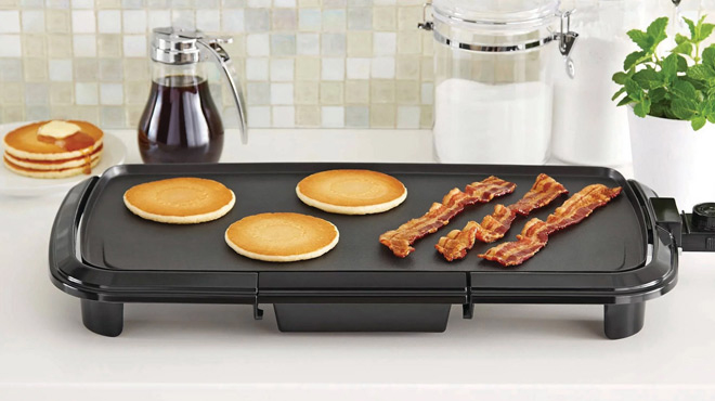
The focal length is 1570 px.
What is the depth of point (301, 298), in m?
1.40
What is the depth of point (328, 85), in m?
1.95
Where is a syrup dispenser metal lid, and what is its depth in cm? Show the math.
Position in the image: (192, 53)
Edge pixels: (163, 27), (247, 130)
Size in pixels = √((247 − 163)² + (130 − 27)²) = 133 px
True size ≈ 14.6 cm
Distance from the camera = focal length × true size ÷ size in pixels = 1570 × 14.6 ÷ 133 = 172.3 cm
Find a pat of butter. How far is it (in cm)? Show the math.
Position in the image: (57, 129)
Edge pixels: (37, 130), (79, 128)
Size in pixels = √((79 − 37)² + (130 − 128)²) = 42 px
True size ≈ 4.8 cm
Distance from the camera = focal length × true size ÷ size in pixels = 1570 × 4.8 ÷ 42 = 179.4 cm
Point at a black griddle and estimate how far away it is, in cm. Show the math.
Position in the image: (358, 259)
Edge pixels: (50, 250), (674, 255)
Size in pixels = √((674 − 50)² + (255 − 250)²) = 624 px
True size ≈ 57.6 cm
Distance from the camera = focal length × true size ÷ size in pixels = 1570 × 57.6 ÷ 624 = 144.9 cm
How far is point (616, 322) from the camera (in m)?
1.44
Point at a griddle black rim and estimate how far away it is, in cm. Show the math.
Position in the image: (362, 285)
Edge pixels: (50, 263), (674, 272)
Size in pixels = √((674 − 50)² + (272 − 263)²) = 624 px
True size ≈ 55.9 cm
Distance from the camera = focal length × true size ÷ size in pixels = 1570 × 55.9 ÷ 624 = 140.6 cm
